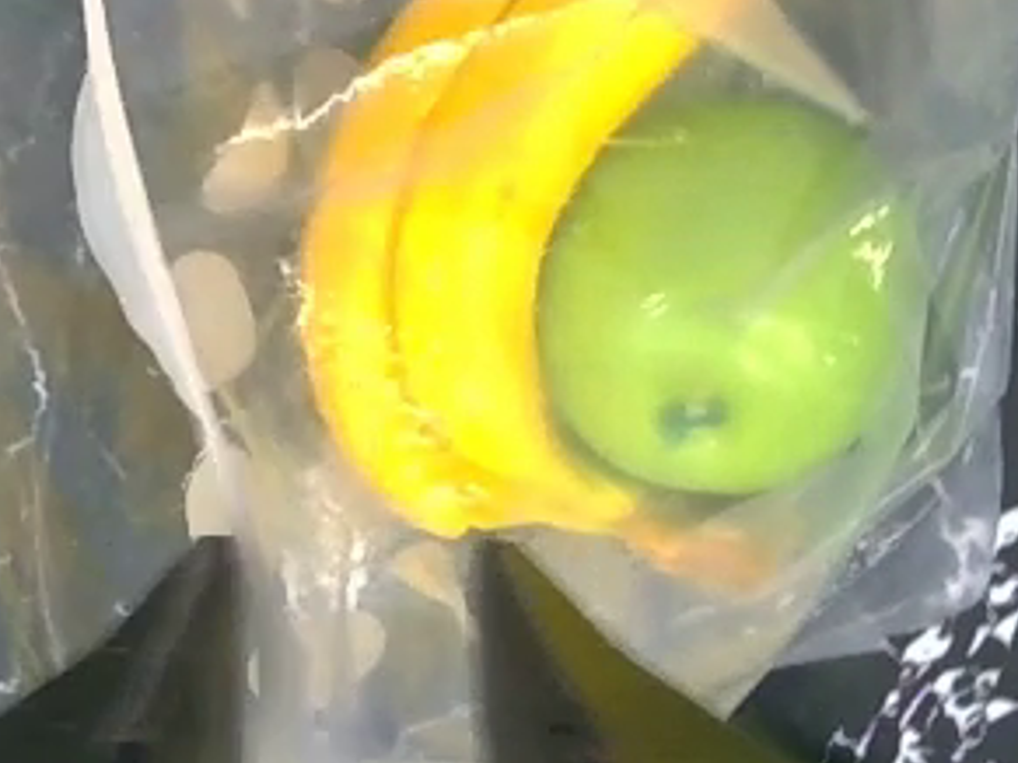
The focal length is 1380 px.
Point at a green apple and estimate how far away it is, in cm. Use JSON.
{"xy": [732, 285], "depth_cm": 25.3}
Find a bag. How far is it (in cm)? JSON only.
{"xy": [540, 138], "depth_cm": 25.2}
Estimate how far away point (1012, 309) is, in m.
0.331
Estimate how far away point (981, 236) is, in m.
0.324
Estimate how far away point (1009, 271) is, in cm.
32.9
